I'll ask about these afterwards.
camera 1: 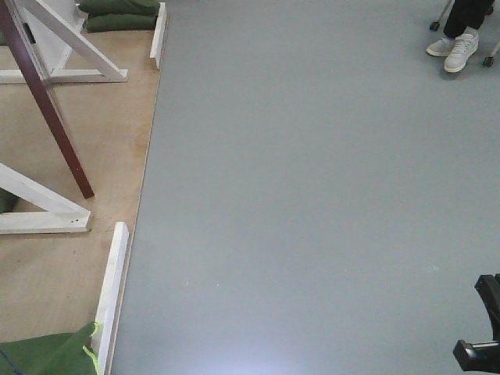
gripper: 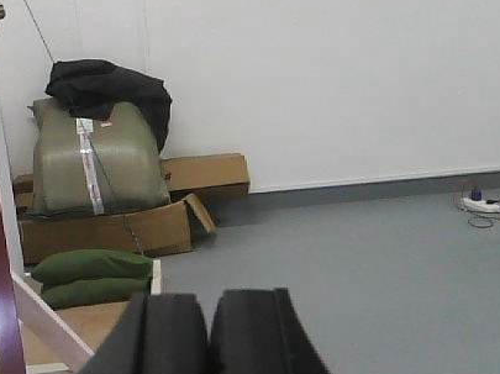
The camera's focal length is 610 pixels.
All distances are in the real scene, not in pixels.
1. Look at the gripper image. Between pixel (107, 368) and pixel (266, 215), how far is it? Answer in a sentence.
Measured point to point, pixel (266, 215) and pixel (107, 368) are 3.27 m apart.
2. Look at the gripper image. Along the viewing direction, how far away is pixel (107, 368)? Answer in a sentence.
Pixel (107, 368) sits 0.09 m from the camera.
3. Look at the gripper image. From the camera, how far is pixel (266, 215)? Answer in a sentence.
The estimated depth of pixel (266, 215) from the camera is 3.36 m.
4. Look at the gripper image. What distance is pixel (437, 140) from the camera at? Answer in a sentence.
From where the picture was taken, pixel (437, 140) is about 3.51 m away.
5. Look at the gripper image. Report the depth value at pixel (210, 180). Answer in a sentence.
From where the picture was taken, pixel (210, 180) is about 3.06 m away.
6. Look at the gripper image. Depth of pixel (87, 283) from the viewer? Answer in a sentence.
Pixel (87, 283) has a depth from the camera of 2.34 m.
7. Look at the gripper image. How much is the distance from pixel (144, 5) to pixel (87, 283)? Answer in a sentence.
Going straight from pixel (144, 5) to pixel (87, 283) covers 1.51 m.
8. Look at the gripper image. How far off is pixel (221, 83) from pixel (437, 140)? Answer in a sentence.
The distance separating pixel (437, 140) and pixel (221, 83) is roughly 1.26 m.
